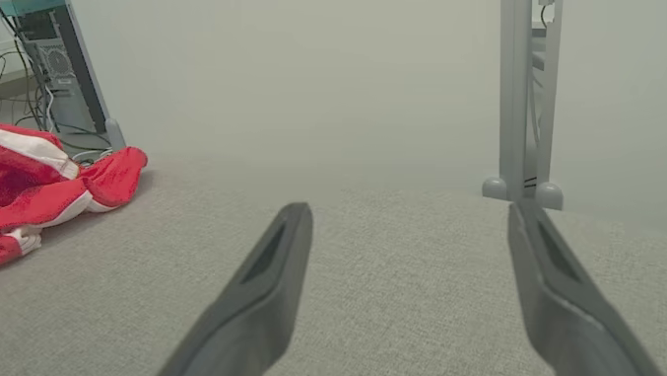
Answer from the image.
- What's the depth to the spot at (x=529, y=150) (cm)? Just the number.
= 66
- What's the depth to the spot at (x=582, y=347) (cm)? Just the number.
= 7
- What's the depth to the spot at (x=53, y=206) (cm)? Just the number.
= 43
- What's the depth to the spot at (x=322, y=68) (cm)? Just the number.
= 77
